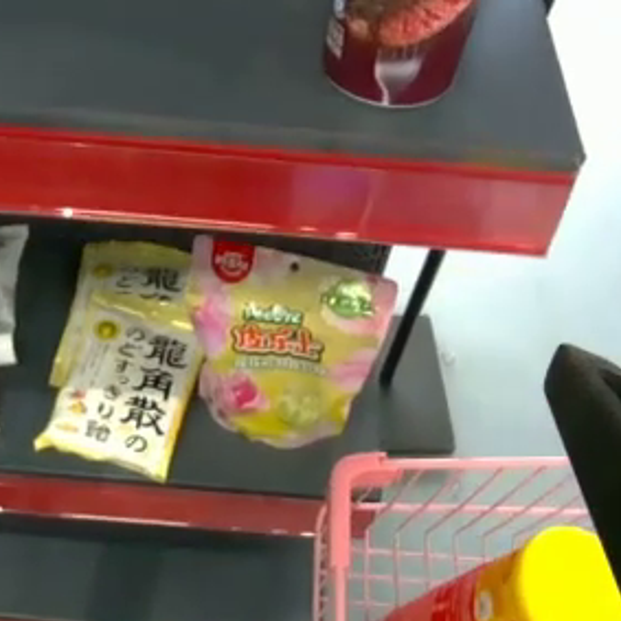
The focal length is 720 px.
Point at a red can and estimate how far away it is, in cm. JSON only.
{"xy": [396, 40], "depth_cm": 30.7}
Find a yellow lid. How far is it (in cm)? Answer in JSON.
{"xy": [567, 589], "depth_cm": 33.8}
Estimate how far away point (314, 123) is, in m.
0.327
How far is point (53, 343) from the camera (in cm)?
76.7
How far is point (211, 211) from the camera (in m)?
0.342
